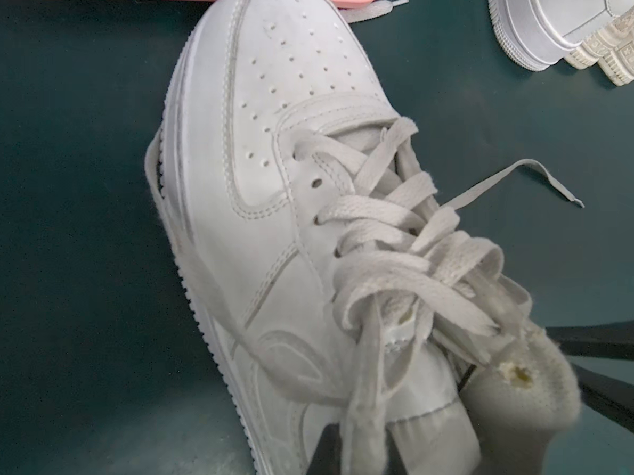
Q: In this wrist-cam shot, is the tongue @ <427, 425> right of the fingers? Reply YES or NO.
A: YES
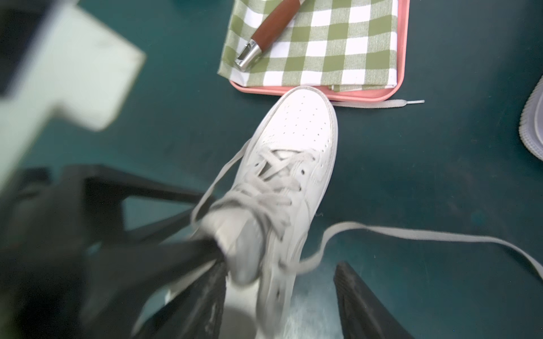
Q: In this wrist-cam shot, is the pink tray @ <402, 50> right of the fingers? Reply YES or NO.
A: YES
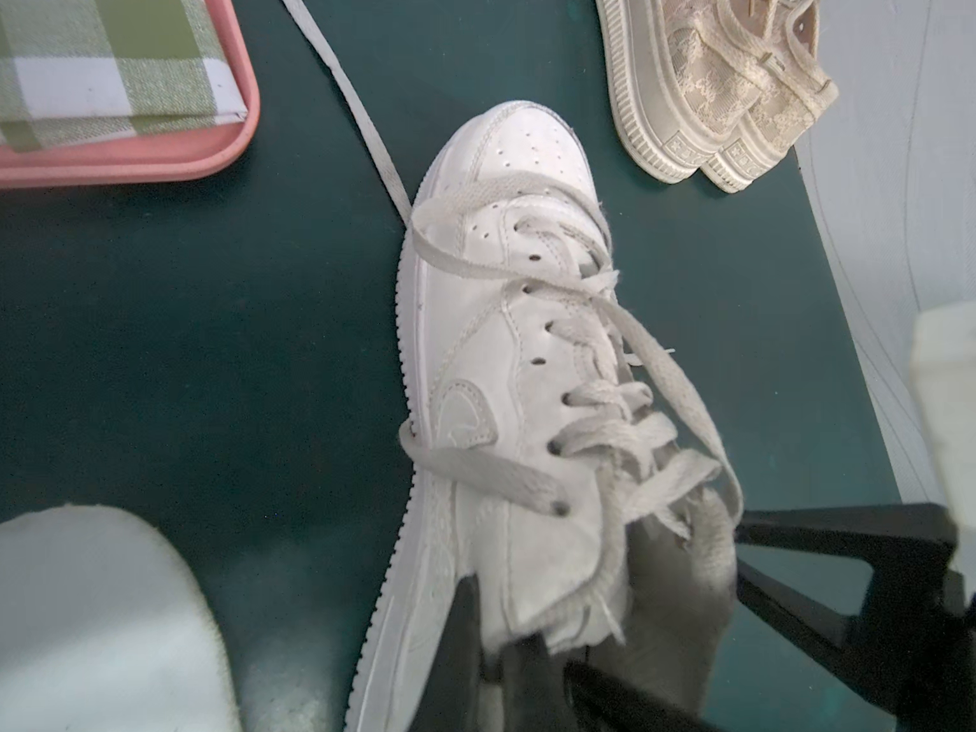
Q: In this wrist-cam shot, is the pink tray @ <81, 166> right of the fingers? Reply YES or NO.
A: NO
